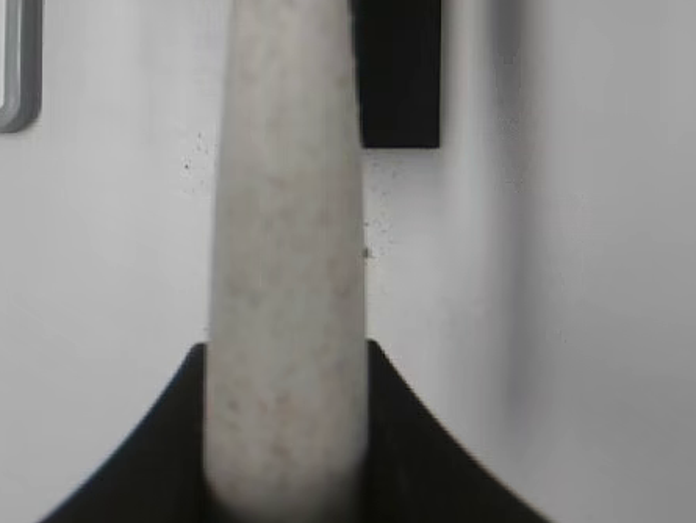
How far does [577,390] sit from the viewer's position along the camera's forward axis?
11.80 inches

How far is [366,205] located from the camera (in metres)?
0.297

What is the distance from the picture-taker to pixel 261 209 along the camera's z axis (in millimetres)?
77

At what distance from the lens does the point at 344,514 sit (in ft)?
0.272

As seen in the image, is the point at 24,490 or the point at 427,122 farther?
the point at 24,490

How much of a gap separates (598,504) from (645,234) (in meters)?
0.104

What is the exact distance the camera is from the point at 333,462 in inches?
3.21

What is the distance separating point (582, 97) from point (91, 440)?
0.235m

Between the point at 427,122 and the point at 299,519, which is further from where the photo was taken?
the point at 427,122

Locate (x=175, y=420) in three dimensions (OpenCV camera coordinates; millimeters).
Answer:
(-21, 19, 92)

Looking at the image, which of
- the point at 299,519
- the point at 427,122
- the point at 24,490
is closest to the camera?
the point at 299,519

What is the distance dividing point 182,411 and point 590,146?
0.232 m

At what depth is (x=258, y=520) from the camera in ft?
0.261

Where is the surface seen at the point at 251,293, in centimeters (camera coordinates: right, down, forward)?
(-1.0, 0.3, 7.8)

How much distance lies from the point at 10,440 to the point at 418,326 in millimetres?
176

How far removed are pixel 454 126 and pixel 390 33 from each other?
42 millimetres

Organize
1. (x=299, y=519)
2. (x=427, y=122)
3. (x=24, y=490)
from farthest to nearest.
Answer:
(x=24, y=490) > (x=427, y=122) > (x=299, y=519)

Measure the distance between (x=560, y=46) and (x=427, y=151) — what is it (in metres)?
0.060

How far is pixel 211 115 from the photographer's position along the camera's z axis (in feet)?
0.974

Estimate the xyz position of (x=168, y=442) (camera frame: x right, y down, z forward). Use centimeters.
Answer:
(-2.1, 2.1, 8.7)

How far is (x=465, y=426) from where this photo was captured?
30.4 cm

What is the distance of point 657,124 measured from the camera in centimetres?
28.7
